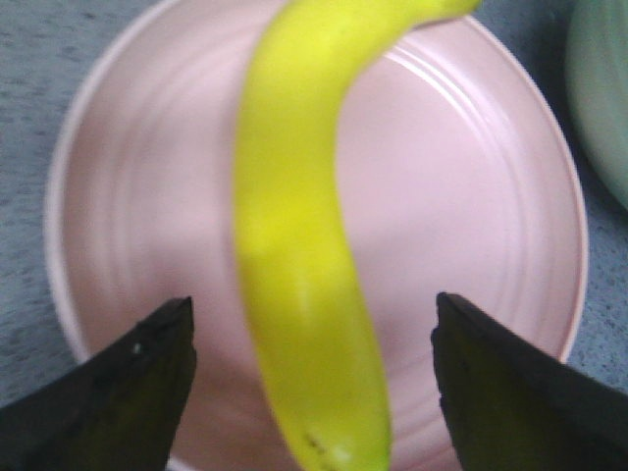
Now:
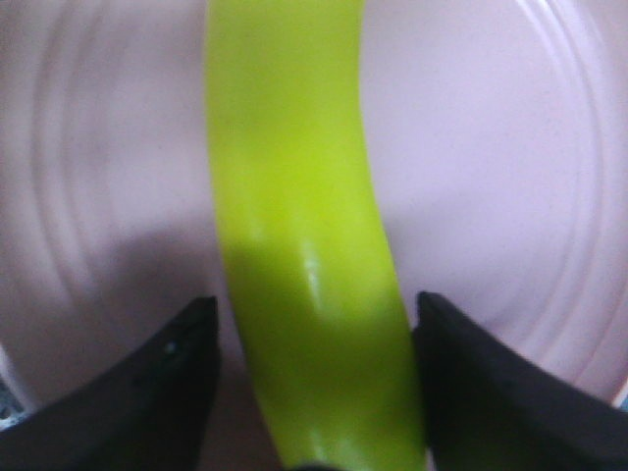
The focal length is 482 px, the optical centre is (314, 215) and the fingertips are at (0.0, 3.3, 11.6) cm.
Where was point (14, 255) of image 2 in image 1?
[81, 252]
